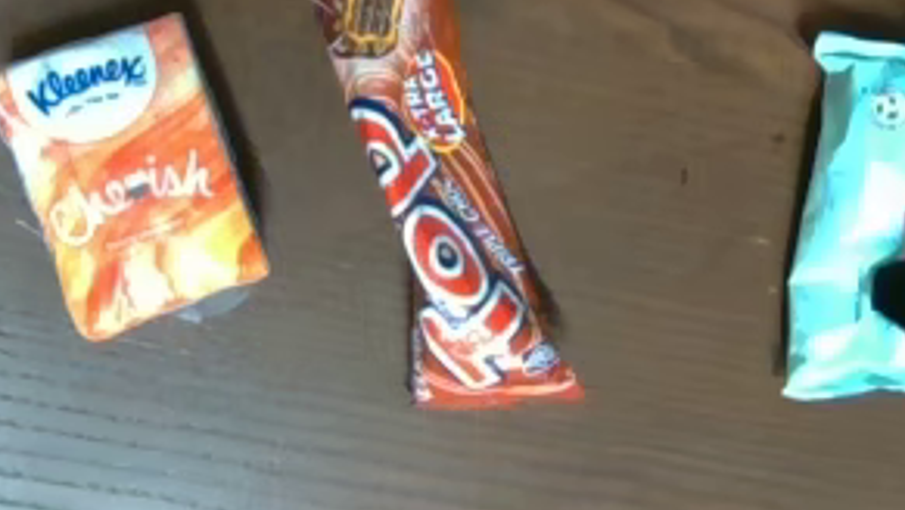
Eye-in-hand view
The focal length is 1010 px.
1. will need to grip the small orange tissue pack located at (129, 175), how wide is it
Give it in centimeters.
approx. 5.2 cm
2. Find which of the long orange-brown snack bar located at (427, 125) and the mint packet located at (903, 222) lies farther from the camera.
the mint packet
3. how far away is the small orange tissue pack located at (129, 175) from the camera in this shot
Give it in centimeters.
approx. 25.7 cm
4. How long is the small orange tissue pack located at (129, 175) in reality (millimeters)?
approx. 73 mm
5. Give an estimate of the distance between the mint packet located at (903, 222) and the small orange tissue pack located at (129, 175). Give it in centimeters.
approx. 24.9 cm
